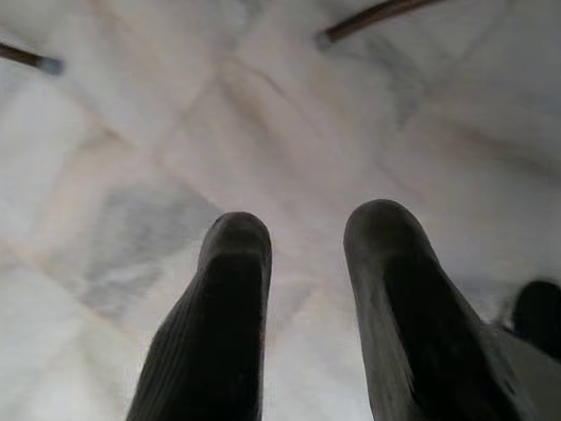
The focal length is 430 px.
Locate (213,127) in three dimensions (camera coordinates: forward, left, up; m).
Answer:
(0.667, 0.104, 0.128)

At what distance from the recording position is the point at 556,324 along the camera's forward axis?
59.1cm

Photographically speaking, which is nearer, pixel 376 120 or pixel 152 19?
pixel 376 120

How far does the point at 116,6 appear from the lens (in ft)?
2.50

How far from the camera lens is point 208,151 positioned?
665mm

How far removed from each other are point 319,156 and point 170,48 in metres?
0.30

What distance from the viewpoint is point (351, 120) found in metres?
0.64

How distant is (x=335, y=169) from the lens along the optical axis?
643 mm

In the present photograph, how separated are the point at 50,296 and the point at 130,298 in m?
0.14

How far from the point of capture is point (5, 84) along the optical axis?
78.8cm

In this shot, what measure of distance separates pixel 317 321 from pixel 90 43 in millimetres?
614

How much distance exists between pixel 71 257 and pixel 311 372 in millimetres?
417

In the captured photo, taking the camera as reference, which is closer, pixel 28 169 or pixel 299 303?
pixel 299 303

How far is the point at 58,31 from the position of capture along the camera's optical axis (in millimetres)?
786

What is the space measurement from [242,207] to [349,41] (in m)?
0.29

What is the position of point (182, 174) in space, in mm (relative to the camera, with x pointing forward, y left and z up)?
(669, 152, 55)

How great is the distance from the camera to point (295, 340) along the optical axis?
0.64 metres

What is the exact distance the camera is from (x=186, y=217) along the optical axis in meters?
0.66

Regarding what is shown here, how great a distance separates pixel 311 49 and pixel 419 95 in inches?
6.84

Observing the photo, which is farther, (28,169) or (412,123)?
(28,169)

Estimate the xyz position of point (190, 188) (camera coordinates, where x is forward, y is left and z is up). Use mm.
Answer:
(666, 138, 33)
